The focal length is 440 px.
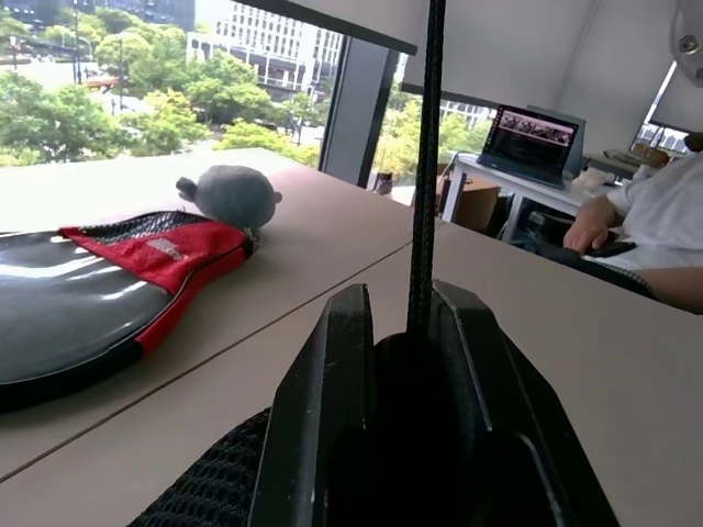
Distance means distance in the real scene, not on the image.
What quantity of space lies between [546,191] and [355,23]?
67.1 centimetres

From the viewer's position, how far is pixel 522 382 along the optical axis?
0.208 ft

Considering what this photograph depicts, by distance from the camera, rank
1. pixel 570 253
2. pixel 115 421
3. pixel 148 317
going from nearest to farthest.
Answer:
1. pixel 115 421
2. pixel 148 317
3. pixel 570 253

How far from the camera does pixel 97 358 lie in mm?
245

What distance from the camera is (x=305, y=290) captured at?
0.386m

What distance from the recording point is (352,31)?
81.4 cm

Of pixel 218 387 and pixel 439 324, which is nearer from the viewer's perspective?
pixel 439 324

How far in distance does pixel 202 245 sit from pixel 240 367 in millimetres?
132

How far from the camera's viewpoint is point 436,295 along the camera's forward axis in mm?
84

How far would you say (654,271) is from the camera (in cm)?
83.4

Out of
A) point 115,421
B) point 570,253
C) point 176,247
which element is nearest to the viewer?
point 115,421

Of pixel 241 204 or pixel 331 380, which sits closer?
pixel 331 380

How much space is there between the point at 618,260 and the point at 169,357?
3.032ft

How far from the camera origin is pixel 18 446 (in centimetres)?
20.2

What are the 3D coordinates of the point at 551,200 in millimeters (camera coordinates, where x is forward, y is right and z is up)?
(1171, 538, 173)

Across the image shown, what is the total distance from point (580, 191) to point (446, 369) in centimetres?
140.0

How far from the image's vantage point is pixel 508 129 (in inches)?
50.43

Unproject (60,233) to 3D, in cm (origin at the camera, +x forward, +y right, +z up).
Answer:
(34.0, -23.0, 2.5)

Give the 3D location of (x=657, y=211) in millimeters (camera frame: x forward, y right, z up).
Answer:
(966, 683, 119)

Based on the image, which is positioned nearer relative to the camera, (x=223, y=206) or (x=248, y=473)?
(x=248, y=473)

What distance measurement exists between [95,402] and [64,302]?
0.078 metres

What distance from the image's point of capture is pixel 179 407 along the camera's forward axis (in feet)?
0.793

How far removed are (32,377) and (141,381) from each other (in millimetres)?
54
